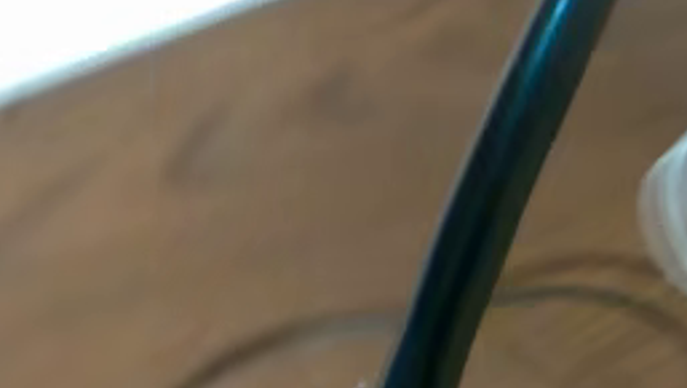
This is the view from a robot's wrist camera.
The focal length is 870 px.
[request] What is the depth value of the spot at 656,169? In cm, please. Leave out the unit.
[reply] 45.3
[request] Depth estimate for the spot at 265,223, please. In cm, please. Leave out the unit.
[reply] 47.9
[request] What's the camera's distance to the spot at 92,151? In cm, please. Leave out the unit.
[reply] 51.4
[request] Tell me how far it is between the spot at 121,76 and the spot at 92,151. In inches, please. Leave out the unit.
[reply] 2.0
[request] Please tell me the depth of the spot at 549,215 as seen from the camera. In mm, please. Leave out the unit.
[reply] 455
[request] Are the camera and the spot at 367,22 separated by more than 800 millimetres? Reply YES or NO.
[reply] NO.
